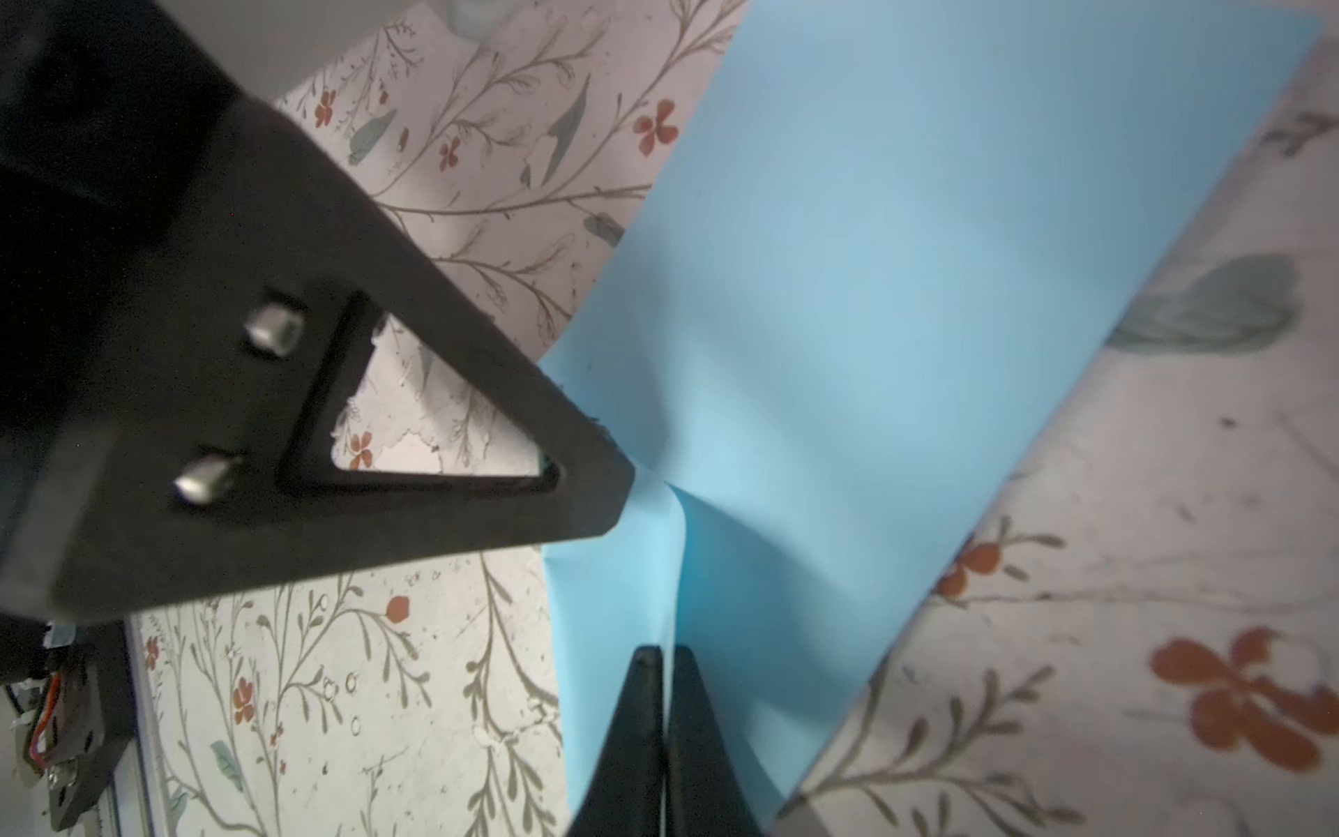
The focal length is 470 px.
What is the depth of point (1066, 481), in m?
0.074
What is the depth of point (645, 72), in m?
0.128
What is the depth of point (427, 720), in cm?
13.0
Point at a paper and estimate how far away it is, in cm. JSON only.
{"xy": [932, 184], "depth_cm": 8.7}
